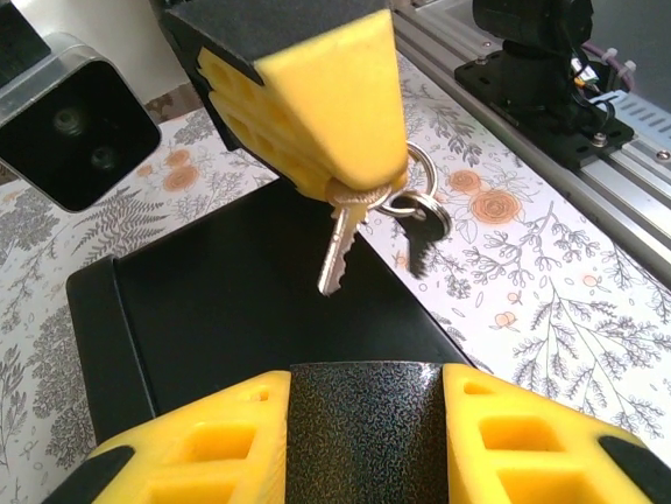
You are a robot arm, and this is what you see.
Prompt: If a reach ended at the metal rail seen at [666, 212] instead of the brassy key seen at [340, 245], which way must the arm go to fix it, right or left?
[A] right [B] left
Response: [B] left

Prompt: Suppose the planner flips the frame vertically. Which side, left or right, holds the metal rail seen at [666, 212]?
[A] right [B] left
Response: [A] right

